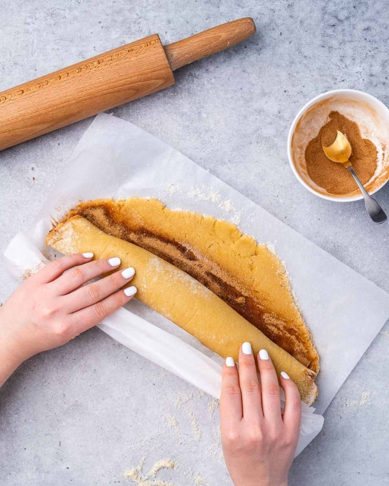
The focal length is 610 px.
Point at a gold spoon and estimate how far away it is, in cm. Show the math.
Pixel: (343, 158)
Edges: (336, 130), (382, 222)
Span in pixels = sqrt((382 - 336)**2 + (222 - 130)**2) = 103 px
Real span ~ 11.1 cm
Depth = focal length * real span / span in pixels = 610 * 11.1 / 103 = 65.7 cm
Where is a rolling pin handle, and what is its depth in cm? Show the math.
Pixel: (208, 42)
Edges: (167, 59), (254, 23)
Span in pixels = sqrt((254 - 167)**2 + (59 - 23)**2) = 94 px
Real span ~ 10.3 cm
Depth = focal length * real span / span in pixels = 610 * 10.3 / 94 = 66.8 cm
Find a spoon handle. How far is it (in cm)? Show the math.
Pixel: (369, 201)
Edges: (348, 166), (382, 222)
Span in pixels = sqrt((382 - 348)**2 + (222 - 166)**2) = 66 px
Real span ~ 7.0 cm
Depth = focal length * real span / span in pixels = 610 * 7.0 / 66 = 64.7 cm
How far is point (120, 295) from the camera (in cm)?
65.0
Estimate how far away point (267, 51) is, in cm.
70.1
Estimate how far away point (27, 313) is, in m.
0.641
